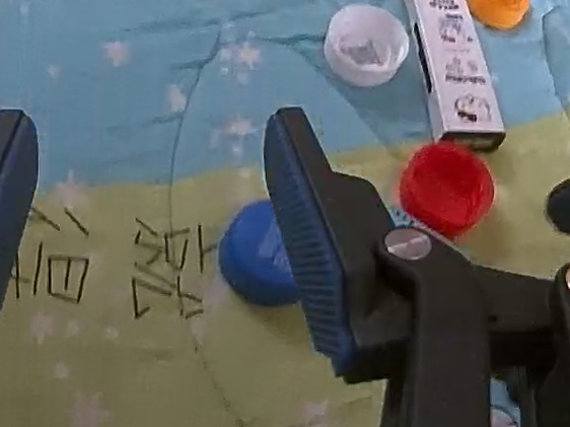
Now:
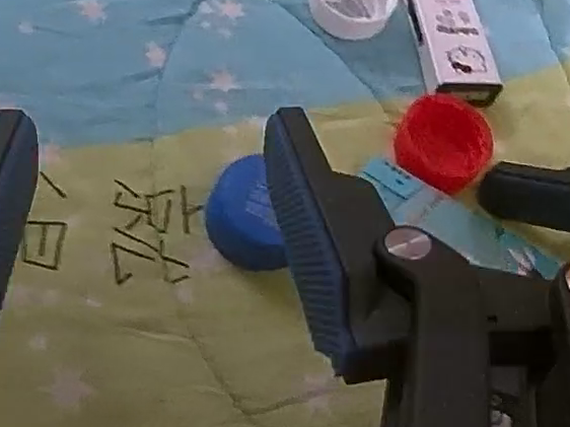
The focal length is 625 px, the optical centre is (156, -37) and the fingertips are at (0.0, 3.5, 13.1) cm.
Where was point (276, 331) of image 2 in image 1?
[282, 361]
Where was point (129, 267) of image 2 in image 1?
[147, 301]
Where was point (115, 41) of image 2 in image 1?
[137, 84]
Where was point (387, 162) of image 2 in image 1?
[392, 204]
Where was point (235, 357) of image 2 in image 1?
[243, 385]
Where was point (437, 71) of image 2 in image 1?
[444, 119]
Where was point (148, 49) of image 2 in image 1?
[169, 92]
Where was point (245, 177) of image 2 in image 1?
[258, 219]
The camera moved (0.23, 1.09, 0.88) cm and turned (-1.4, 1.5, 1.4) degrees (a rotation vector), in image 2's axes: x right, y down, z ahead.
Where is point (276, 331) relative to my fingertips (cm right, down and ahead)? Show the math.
Match in image 1: (282, 361)
Lens distortion: too large to triangulate
Depth by eye ≈ 13.0 cm
Right of the camera ≈ 2.9 cm
Down from the camera ≈ 8.9 cm
Offset = (right, down, depth) − fingertips = (2.9, 8.9, 13.0) − (0.0, 3.5, 13.1) = (2.9, 5.4, -0.1) cm
Between the fingers? no
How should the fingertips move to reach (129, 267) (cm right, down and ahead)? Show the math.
Match in image 1: (147, 301)
Lens distortion: too large to triangulate
Depth by eye ≈ 14.0 cm
Right of the camera ≈ -0.7 cm
Down from the camera ≈ 7.4 cm
Offset = (right, down, depth) − fingertips = (-0.7, 7.4, 14.0) − (0.0, 3.5, 13.1) = (-0.7, 3.9, 0.9) cm
Between the fingers? no
